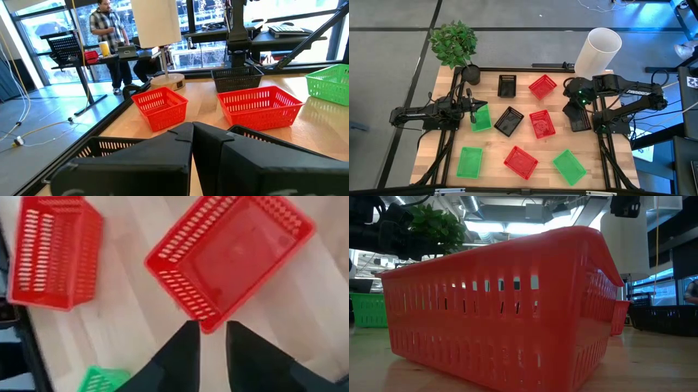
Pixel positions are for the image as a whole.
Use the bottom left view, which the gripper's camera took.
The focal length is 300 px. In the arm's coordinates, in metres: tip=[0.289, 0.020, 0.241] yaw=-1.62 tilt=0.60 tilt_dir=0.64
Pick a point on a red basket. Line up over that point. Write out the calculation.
Red basket: at (230, 253)
Going straight down, the gripper lands at: (282, 315)
Offset right in the picture ≈ -0.060 m
Offset up in the picture ≈ 0.074 m
Picture right, in the arm's axes = (cos(yaw), sin(yaw)) = (cos(-1.62), sin(-1.62)) = (-0.049, -0.999)
Picture up, in the arm's axes = (-sin(yaw), cos(yaw)) = (0.999, -0.049)
Move = offset right × picture right + offset up × picture up = -0.060 × (-0.049, -0.999) + 0.074 × (0.999, -0.049) = (0.077, 0.056) m
New position = tip + move = (0.289, 0.020) + (0.077, 0.056) = (0.366, 0.076) m
Length of the move = √(0.077² + 0.056²) = 0.095 m
Lined up to begin with (within 0.02 m)? 0.095 ≥ 0.02, so no
